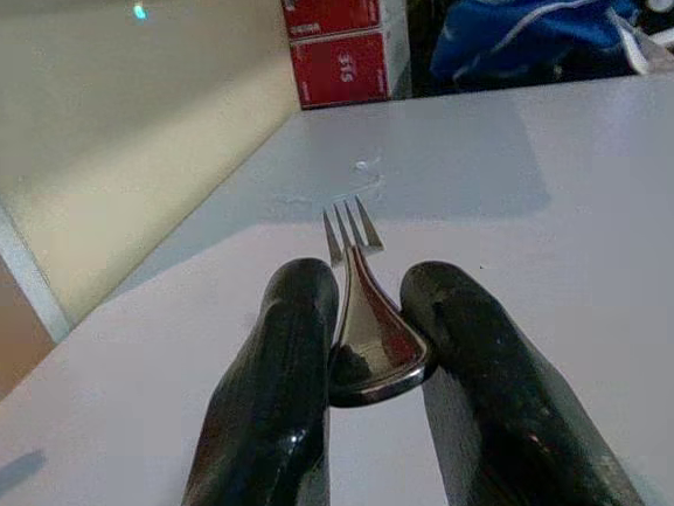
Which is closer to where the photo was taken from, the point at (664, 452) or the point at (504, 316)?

the point at (504, 316)

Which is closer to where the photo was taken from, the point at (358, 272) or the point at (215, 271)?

the point at (358, 272)

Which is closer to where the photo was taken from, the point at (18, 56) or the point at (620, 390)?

the point at (620, 390)

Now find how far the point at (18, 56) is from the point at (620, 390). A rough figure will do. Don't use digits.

thirty-nine centimetres

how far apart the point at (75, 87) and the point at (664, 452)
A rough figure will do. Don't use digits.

forty centimetres

